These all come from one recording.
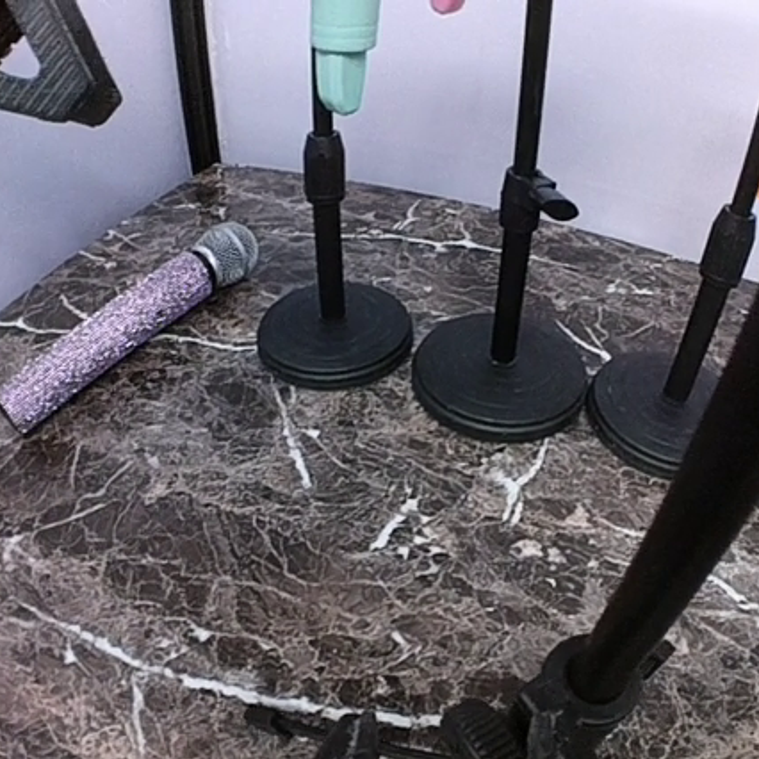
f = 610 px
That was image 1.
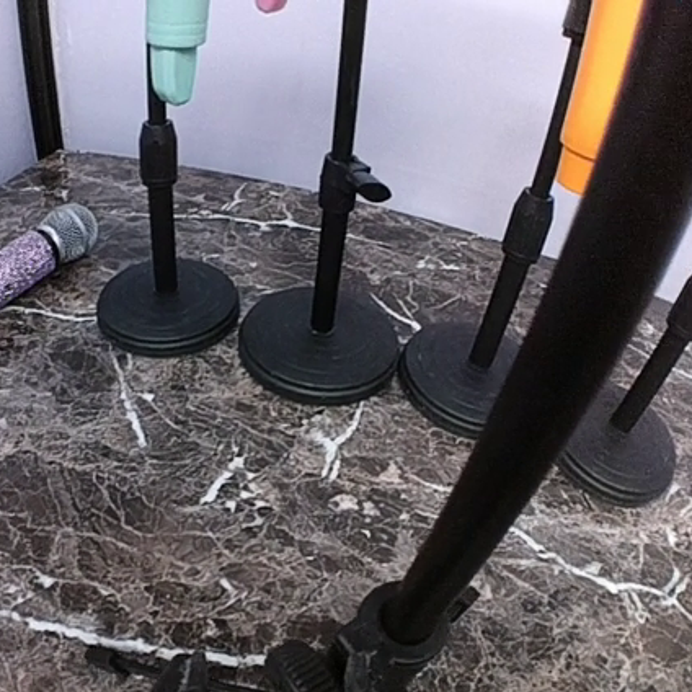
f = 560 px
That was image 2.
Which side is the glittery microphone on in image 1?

Left.

